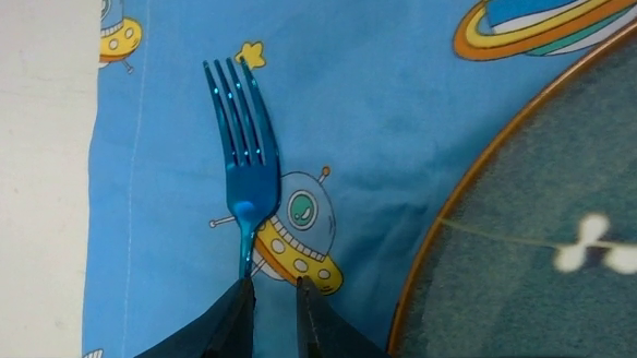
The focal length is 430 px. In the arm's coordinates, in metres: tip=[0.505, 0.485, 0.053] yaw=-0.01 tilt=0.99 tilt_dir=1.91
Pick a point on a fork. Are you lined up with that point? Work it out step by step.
Fork: pixel (239, 172)
Where the gripper would land if it went straight down: (284, 284)
Error right in the image ≈ -0.016 m
Error up in the image ≈ 0.041 m
Image right, in the arm's axes = (cos(yaw), sin(yaw)) = (cos(-0.01), sin(-0.01)) = (1.000, -0.010)
Image up, in the arm's axes = (-sin(yaw), cos(yaw)) = (0.010, 1.000)
Move = error right × image right + error up × image up = -0.016 × (1.000, -0.010) + 0.041 × (0.010, 1.000) = (-0.016, 0.041) m
New position = tip + move = (0.505, 0.485) + (-0.016, 0.041) = (0.489, 0.526) m
Distance to move = √((-0.016)² + 0.041²) = 0.044 m
Lined up (within 0.02 m)? 0.044 ≥ 0.02, so no
